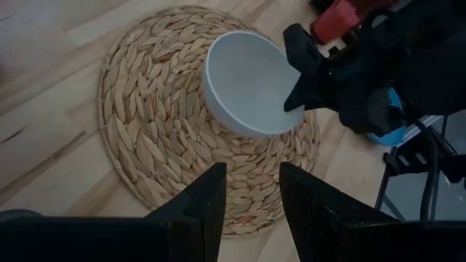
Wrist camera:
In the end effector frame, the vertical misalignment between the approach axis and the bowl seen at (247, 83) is 0.4 centimeters up.
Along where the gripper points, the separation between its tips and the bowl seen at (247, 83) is 26.7 centimeters.
